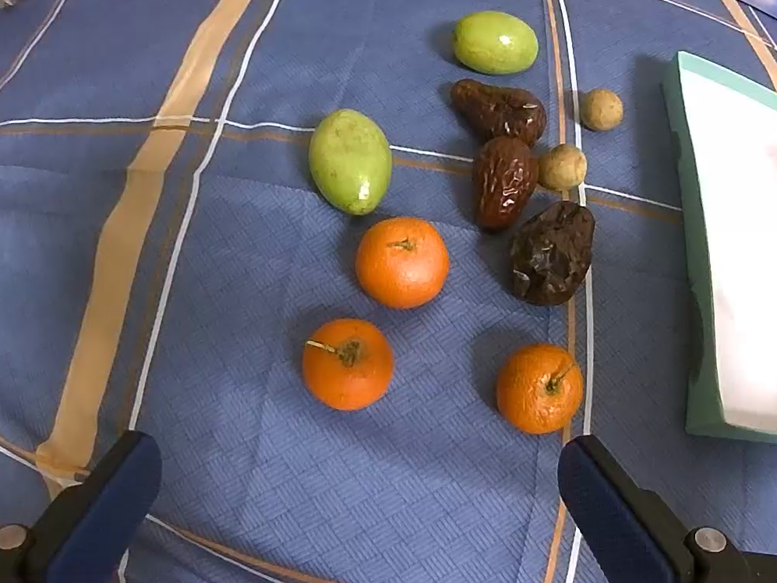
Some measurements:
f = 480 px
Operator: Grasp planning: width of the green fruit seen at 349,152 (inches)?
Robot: Approx. 1.6 in
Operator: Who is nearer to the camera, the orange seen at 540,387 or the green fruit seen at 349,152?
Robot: The orange
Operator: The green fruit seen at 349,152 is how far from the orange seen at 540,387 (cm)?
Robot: Approx. 12.5 cm
